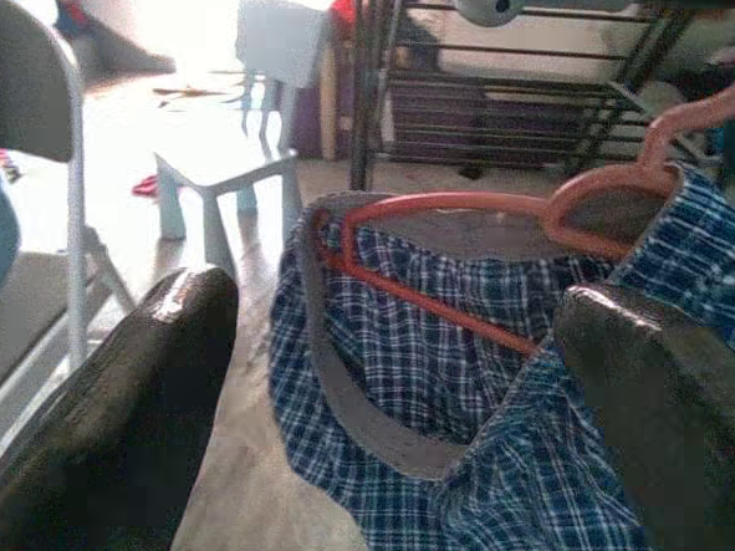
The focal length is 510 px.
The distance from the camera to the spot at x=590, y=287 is 9.4 centimetres.
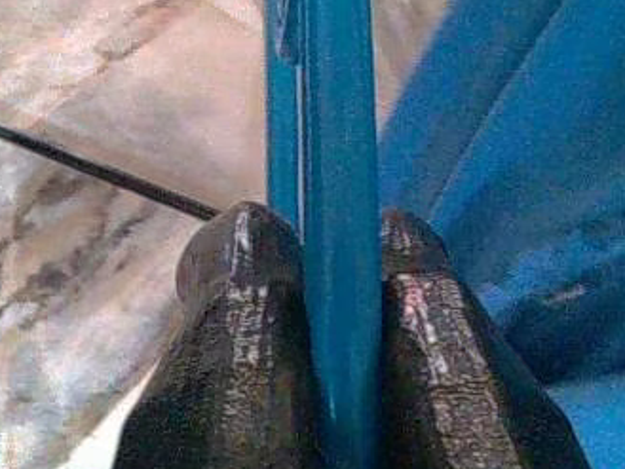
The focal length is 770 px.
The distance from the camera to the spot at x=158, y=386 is 6.5 centimetres.
